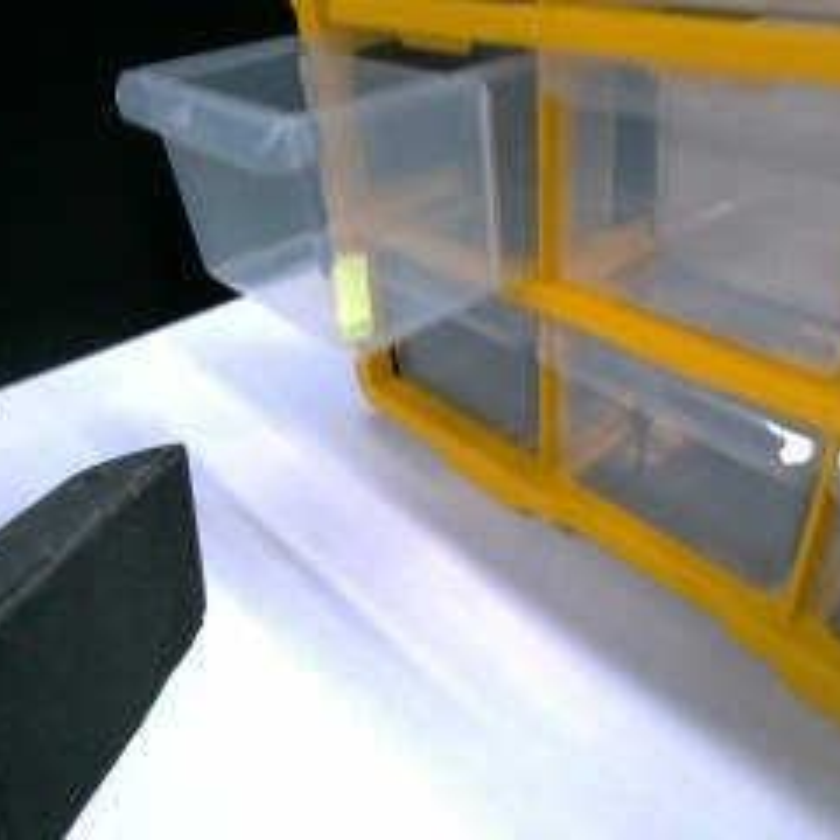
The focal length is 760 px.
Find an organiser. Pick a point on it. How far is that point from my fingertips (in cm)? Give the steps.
Where the fingertips would meet: pixel (559, 463), depth ~ 11.2 cm
Organiser: pixel (729, 183), depth ~ 22.4 cm
Ahead = object depth - fingertip depth = 22.4 - 11.2 = 11.2 cm
Right of the fingertips ~ 5.9 cm
Down from the fingertips ~ -7.6 cm
Straight-line distance = sqrt(ahead**2 + right**2 + down**2) = sqrt(11.2**2 + 5.9**2 + (-7.6)**2) = 14.8 cm
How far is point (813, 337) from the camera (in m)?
0.224
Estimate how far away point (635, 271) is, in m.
0.265
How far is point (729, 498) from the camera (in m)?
0.277
